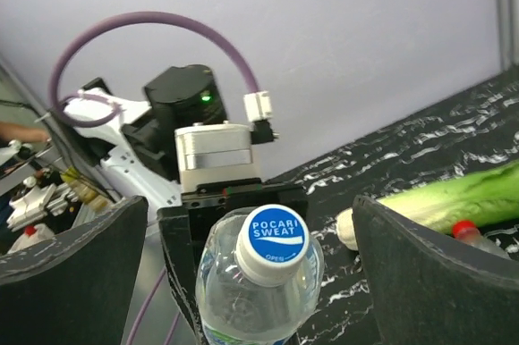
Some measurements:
Query: Suppose the red cap at (462,227) gets towed away from the white cap at (273,241). Which side of the red cap at (462,227) is at the front, right or left?
Result: right
Query: Suppose the red cap at (462,227) is rotated so it points at the white cap at (273,241). Does it then point left or right in the camera's view?
Result: left
Query: In a nearest-first ordering of the white cap at (273,241) and the red cap at (462,227) by distance from the camera, would placing the red cap at (462,227) first be wrong or correct?
Result: wrong
Query: Pulled directly away from the camera, would the red cap at (462,227) lead the way ahead of the white cap at (273,241)?
Result: yes
